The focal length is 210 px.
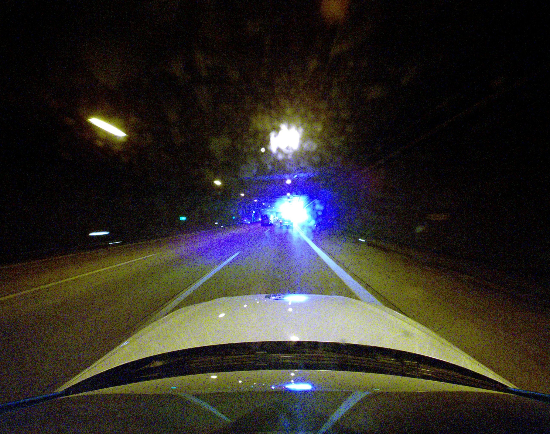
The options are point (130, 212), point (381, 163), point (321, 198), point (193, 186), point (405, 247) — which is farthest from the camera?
point (321, 198)

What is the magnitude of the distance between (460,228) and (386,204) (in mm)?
4442

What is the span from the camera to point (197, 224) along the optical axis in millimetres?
25690

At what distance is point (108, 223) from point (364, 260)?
48.2ft

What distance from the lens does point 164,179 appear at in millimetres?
17041

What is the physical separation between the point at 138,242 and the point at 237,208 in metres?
32.2

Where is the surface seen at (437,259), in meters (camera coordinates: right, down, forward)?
(5.02, 1.29, 6.30)

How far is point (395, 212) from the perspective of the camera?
9509mm

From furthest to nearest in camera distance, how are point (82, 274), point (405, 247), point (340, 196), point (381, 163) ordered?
point (340, 196) > point (381, 163) > point (405, 247) > point (82, 274)

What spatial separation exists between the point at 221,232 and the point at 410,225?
652 inches

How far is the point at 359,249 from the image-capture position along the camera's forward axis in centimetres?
932

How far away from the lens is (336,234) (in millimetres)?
16845

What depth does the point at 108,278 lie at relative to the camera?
531 cm

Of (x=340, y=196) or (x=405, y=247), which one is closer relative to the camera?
(x=405, y=247)

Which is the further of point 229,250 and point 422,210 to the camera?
point 229,250

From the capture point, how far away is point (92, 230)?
1187 centimetres

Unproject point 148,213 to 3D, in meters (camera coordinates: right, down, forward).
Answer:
(-10.16, -0.24, 16.73)

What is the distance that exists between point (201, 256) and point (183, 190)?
16.7m

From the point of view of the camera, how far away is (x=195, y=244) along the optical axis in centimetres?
1186

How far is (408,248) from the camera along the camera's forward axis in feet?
26.8

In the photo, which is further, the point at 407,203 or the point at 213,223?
the point at 213,223

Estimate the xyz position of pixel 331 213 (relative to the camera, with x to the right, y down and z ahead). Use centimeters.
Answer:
(637, -34, 2292)

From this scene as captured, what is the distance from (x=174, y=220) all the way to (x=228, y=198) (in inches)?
631
